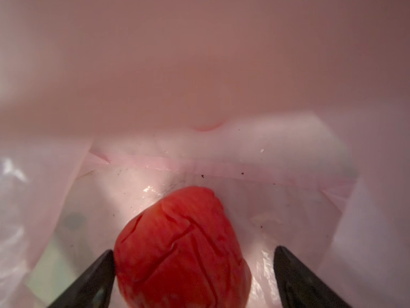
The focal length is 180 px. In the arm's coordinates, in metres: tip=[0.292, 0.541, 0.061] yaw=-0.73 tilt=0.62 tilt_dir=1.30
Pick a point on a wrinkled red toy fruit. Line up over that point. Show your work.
Wrinkled red toy fruit: at (182, 245)
Spot straight below the gripper: (190, 256)
Gap right in the picture ≈ -0.001 m
Gap up in the picture ≈ 0.009 m
Picture right, in the arm's axes = (cos(yaw), sin(yaw)) = (cos(-0.73), sin(-0.73)) = (0.745, -0.667)
Picture up, in the arm's axes = (-sin(yaw), cos(yaw)) = (0.667, 0.745)
Move = gap right × picture right + gap up × picture up = -0.001 × (0.745, -0.667) + 0.009 × (0.667, 0.745) = (0.005, 0.007) m
Target = tip + move = (0.292, 0.541) + (0.005, 0.007) = (0.297, 0.548) m
Length of the move = √(0.005² + 0.007²) = 0.009 m
Lined up to begin with (within 0.02 m)? 0.009 < 0.02, so yes
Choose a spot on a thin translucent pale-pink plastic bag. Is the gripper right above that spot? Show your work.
Thin translucent pale-pink plastic bag: at (182, 68)
Spot straight below the gripper: (190, 256)
Gap right in the picture ≈ -0.018 m
Gap up in the picture ≈ 0.116 m
Picture right, in the arm's axes = (cos(yaw), sin(yaw)) = (cos(-0.73), sin(-0.73)) = (0.745, -0.667)
Picture up, in the arm's axes = (-sin(yaw), cos(yaw)) = (0.667, 0.745)
Move = gap right × picture right + gap up × picture up = -0.018 × (0.745, -0.667) + 0.116 × (0.667, 0.745) = (0.064, 0.098) m
Target = tip + move = (0.292, 0.541) + (0.064, 0.098) = (0.356, 0.639) m
Length of the move = √(0.064² + 0.098²) = 0.117 m
Lined up (within 0.02 m)? 0.117 ≥ 0.02, so no
